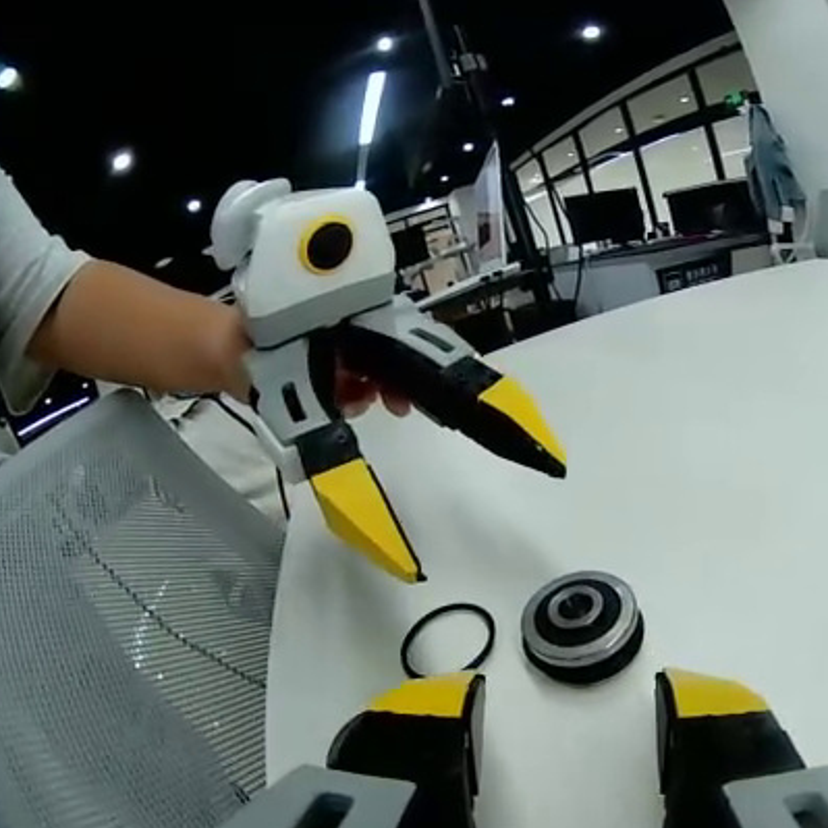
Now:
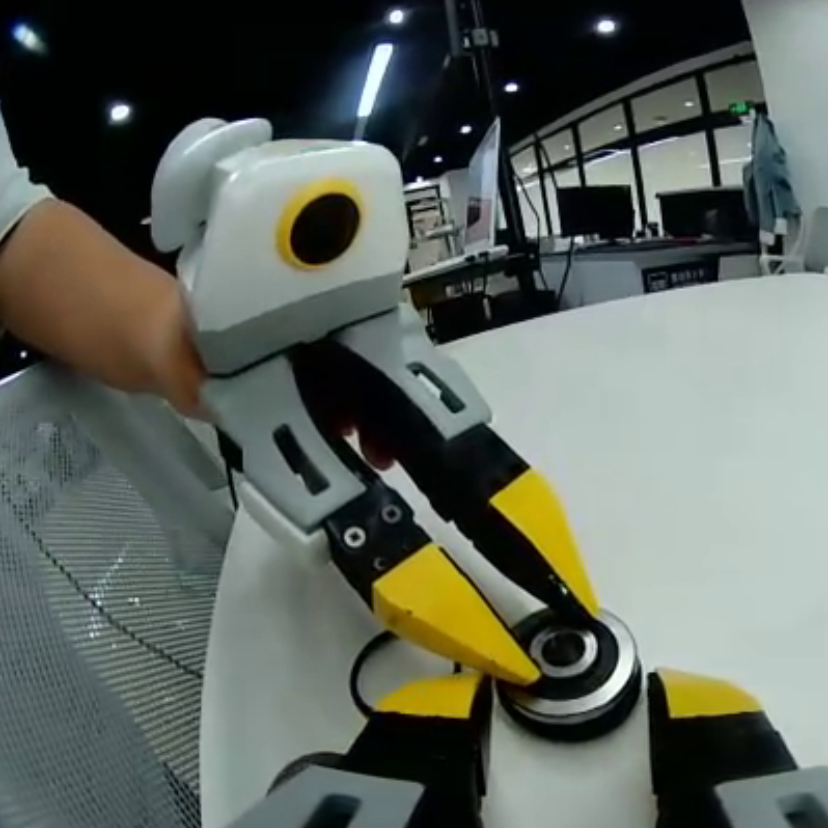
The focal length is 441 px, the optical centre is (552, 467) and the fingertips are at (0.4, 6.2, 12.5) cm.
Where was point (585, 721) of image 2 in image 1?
[593, 663]
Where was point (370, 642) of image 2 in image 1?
[415, 624]
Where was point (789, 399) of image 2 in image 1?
[790, 386]
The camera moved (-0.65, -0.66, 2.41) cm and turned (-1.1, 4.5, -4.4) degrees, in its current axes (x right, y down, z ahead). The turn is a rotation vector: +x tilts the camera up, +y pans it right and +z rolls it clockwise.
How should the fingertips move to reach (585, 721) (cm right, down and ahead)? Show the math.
In image 1: (593, 663)
Lens distortion: too large to triangulate
Depth by eye ≈ 10.6 cm
Right of the camera ≈ 0.9 cm
Down from the camera ≈ 6.9 cm
Offset = (right, down, depth) − fingertips = (0.9, 6.9, 10.6) − (0.4, 6.2, 12.5) = (0.5, 0.7, -1.9) cm
Between the fingers? yes
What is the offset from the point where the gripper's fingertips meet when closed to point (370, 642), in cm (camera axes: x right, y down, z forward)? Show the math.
In image 1: (415, 624)
Lens distortion: too large to triangulate
Depth by eye ≈ 15.2 cm
Right of the camera ≈ -7.1 cm
Down from the camera ≈ 6.8 cm
Offset = (right, down, depth) − fingertips = (-7.1, 6.8, 15.2) − (0.4, 6.2, 12.5) = (-7.5, 0.6, 2.7) cm
Between the fingers? no
